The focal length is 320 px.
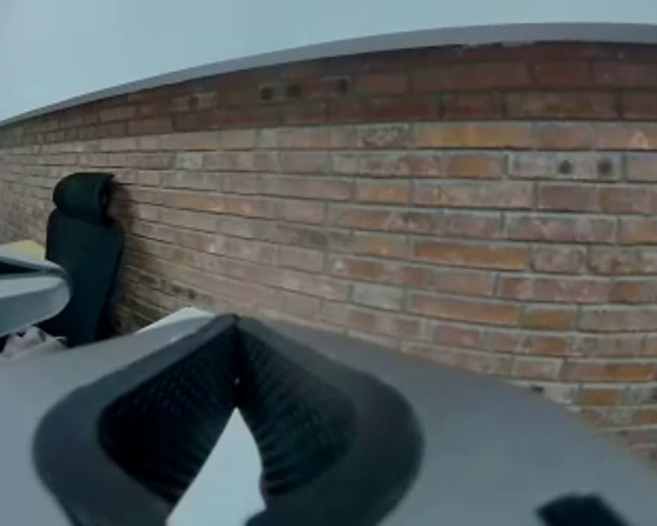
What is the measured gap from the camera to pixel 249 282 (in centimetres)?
83.8

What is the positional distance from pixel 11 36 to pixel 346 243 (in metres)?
1.894

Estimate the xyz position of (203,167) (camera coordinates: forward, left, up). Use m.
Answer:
(0.789, 0.337, 0.251)

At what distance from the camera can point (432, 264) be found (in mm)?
677

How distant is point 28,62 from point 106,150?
0.655 meters

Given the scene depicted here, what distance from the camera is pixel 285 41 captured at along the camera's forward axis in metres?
0.491

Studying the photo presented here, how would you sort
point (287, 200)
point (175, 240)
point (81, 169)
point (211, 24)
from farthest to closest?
1. point (81, 169)
2. point (175, 240)
3. point (287, 200)
4. point (211, 24)

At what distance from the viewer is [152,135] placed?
2.692 feet

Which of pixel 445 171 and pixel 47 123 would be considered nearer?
pixel 445 171

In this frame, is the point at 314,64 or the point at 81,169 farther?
the point at 81,169

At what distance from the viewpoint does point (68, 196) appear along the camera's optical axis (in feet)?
2.793

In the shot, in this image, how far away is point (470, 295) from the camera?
670 millimetres

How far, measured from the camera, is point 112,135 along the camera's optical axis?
0.884 metres

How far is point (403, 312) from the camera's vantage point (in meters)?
0.725

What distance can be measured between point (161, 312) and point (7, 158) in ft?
5.381

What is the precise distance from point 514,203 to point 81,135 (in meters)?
1.438

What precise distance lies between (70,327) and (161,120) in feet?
2.583

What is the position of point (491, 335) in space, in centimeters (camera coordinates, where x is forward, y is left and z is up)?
(67.9, -33.8, -16.0)

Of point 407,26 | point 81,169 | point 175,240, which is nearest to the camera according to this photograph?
point 407,26

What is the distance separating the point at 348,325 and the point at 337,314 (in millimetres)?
34

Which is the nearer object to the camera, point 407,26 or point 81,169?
point 407,26

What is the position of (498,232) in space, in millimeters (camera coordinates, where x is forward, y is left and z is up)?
(620, -332, 46)

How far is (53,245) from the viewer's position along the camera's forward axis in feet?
3.055
